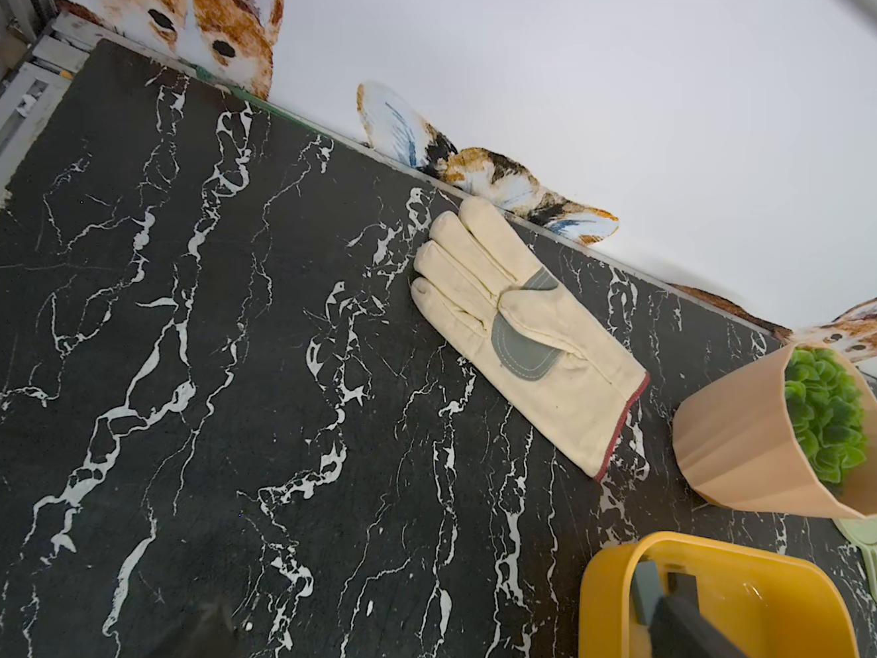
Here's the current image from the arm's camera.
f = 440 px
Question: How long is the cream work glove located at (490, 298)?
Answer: About 0.243 m.

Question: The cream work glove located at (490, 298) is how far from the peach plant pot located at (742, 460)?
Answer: About 0.245 m.

